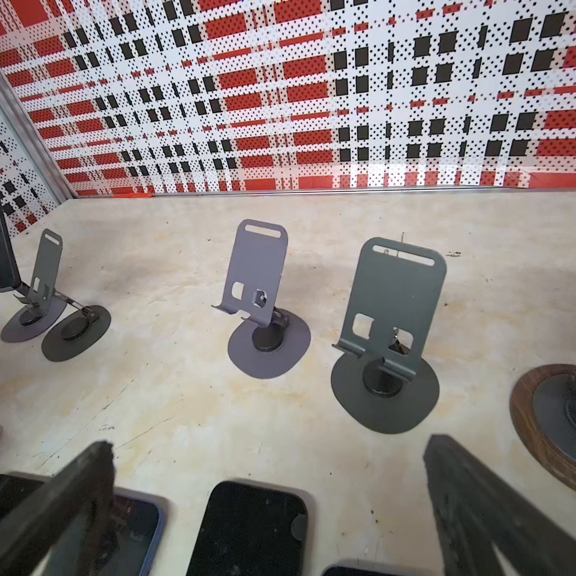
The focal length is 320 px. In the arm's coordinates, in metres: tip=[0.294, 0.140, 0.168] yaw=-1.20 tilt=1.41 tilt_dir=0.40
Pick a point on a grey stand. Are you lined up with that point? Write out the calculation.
Grey stand: at (365, 378)
Going straight down, the gripper lands: below the picture
Offset right in the picture: about 0.059 m
Offset up in the picture: about 0.129 m
Picture right, in the arm's axes = (cos(yaw), sin(yaw)) = (cos(-1.20), sin(-1.20)) = (0.362, -0.932)
Picture up, in the arm's axes = (-sin(yaw), cos(yaw)) = (0.932, 0.362)
Move = offset right * picture right + offset up * picture up = 0.059 * (0.362, -0.932) + 0.129 * (0.932, 0.362) = (0.142, -0.008) m
Goal = tip + move = (0.294, 0.140) + (0.142, -0.008) = (0.436, 0.132) m
Length of the move = sqrt(0.142^2 + (-0.008)^2) = 0.142 m
Lined up (within 0.02 m)? 0.142 >= 0.02, so no
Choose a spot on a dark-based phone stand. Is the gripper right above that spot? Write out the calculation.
Dark-based phone stand: at (269, 342)
Going straight down, the gripper lands: below the picture
Offset right in the picture: about -0.023 m
Offset up in the picture: about 0.183 m
Picture right, in the arm's axes = (cos(yaw), sin(yaw)) = (cos(-1.20), sin(-1.20)) = (0.362, -0.932)
Picture up, in the arm's axes = (-sin(yaw), cos(yaw)) = (0.932, 0.362)
Move = offset right * picture right + offset up * picture up = -0.023 * (0.362, -0.932) + 0.183 * (0.932, 0.362) = (0.162, 0.088) m
Goal = tip + move = (0.294, 0.140) + (0.162, 0.088) = (0.456, 0.228) m
Length of the move = sqrt(0.162^2 + 0.088^2) = 0.184 m
Lined up (within 0.02 m)? 0.184 >= 0.02, so no
